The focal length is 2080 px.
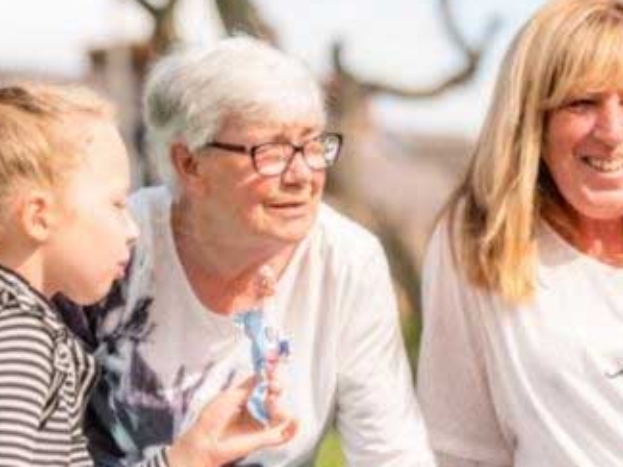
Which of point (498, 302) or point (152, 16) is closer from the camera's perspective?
point (498, 302)

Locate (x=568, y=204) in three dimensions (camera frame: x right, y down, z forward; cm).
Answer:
(60, -7, 486)

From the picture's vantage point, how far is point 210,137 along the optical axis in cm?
451

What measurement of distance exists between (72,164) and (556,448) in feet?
4.44

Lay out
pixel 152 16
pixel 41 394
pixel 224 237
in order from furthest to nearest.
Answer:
pixel 152 16, pixel 224 237, pixel 41 394

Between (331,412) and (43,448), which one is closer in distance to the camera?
(43,448)

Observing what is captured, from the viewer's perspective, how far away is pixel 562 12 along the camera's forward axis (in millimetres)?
4689

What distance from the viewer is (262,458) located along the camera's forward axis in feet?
15.5

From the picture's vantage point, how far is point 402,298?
49.1 feet

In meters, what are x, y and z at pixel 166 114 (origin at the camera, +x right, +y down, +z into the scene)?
(-0.32, -0.26, 4.62)

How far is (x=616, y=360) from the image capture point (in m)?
4.66

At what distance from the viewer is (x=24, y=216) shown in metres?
3.99

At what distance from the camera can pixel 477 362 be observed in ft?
16.0

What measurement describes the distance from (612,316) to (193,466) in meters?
1.20

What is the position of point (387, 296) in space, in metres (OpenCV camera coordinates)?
(0.17, 0.15, 4.75)

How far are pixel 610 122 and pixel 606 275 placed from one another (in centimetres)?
37

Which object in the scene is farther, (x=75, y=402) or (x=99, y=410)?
(x=99, y=410)

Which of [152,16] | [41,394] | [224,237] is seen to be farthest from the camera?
[152,16]

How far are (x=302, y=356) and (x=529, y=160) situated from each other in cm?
68

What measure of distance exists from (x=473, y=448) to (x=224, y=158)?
3.18 ft

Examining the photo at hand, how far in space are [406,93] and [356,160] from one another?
675 millimetres

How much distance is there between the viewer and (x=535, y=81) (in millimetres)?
4677

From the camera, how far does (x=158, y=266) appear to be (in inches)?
186
